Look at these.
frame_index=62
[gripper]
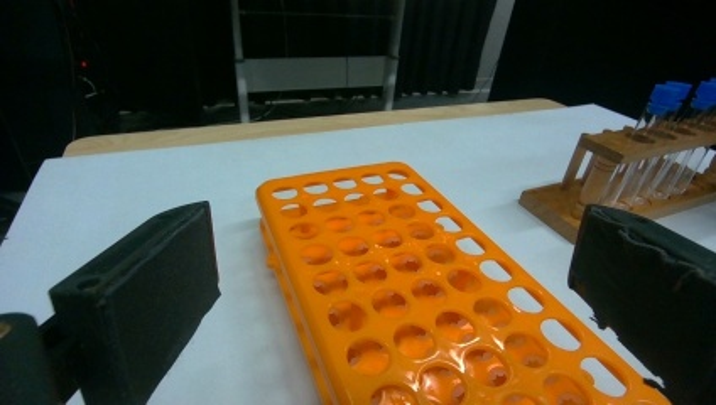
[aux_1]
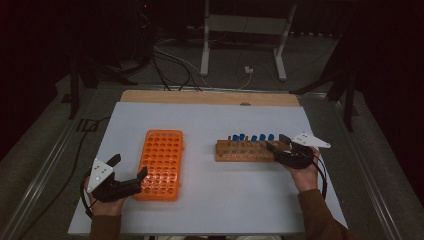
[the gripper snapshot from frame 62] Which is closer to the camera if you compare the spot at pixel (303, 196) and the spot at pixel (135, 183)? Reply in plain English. the spot at pixel (303, 196)
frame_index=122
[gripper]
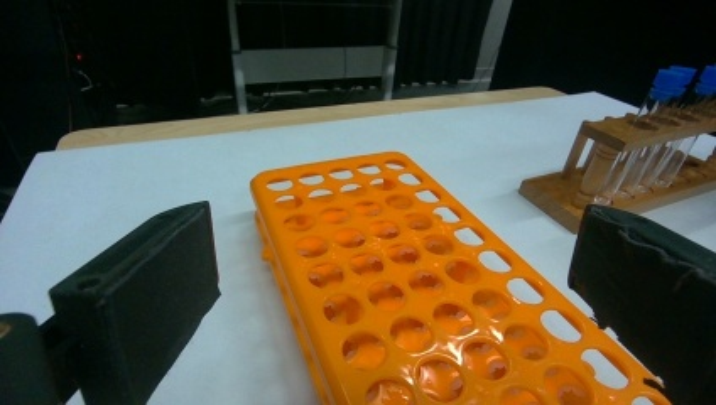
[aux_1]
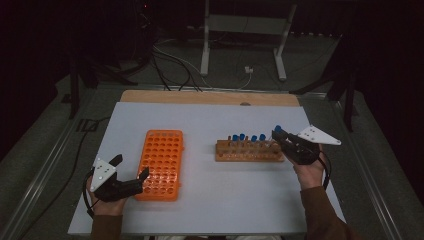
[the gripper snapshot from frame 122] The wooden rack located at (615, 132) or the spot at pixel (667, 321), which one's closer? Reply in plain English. The spot at pixel (667, 321) is closer to the camera.
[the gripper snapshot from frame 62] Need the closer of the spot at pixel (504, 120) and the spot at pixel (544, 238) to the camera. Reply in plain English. The spot at pixel (544, 238) is nearer.
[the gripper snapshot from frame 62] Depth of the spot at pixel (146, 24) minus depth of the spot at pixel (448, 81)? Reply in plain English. -114.9 centimeters, approximately.
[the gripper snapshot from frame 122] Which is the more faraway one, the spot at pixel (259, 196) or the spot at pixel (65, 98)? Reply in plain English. It would be the spot at pixel (65, 98).
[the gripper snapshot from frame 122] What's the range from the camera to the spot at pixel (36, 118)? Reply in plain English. Roughly 111.7 centimeters from the viewpoint.
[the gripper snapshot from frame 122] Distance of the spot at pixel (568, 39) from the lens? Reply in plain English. 123.4 centimeters or so.
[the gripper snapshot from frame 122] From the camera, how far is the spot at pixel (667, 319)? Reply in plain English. About 6.4 centimeters.
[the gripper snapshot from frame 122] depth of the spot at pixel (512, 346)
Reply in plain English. 15.9 centimeters from the camera.
